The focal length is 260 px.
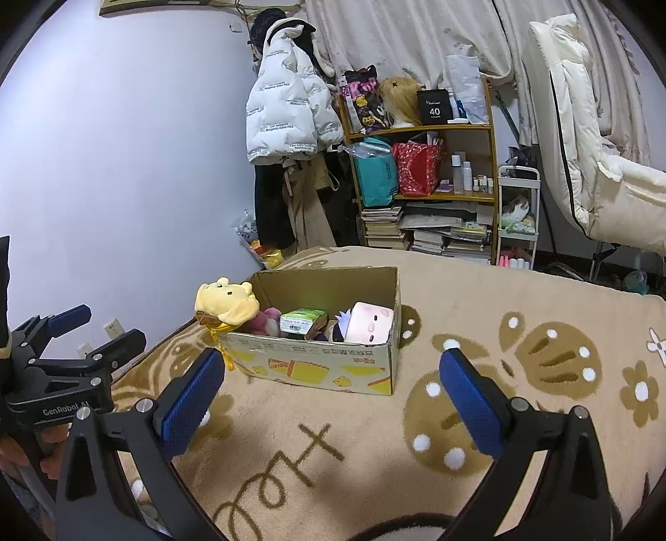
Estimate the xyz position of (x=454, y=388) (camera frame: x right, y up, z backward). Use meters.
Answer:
(0.050, -0.046, -0.089)

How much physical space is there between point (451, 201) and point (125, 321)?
1.654 m

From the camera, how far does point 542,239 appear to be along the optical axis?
3.406 feet

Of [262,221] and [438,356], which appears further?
[262,221]

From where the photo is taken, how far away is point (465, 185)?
1039 millimetres

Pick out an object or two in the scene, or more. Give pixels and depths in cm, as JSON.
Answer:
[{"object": "open cardboard box", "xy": [316, 366], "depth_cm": 30.2}, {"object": "yellow bear plush", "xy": [227, 302], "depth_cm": 30.5}, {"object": "green packet", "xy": [304, 321], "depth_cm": 37.7}, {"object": "pink roll plush", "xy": [371, 323], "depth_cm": 29.1}]

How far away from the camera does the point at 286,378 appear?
1.138 ft

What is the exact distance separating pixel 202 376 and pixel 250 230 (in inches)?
51.05

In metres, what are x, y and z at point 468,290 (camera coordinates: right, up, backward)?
(0.268, -0.028, -0.454)

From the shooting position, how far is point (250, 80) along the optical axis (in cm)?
120.4

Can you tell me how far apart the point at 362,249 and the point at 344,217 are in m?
0.692

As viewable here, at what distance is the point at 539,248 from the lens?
107.4 cm

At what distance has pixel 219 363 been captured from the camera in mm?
98

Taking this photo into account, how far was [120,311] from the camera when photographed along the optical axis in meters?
0.903

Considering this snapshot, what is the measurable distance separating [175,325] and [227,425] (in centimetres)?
109.3

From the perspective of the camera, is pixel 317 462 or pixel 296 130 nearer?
pixel 317 462

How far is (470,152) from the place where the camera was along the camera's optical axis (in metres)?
1.043
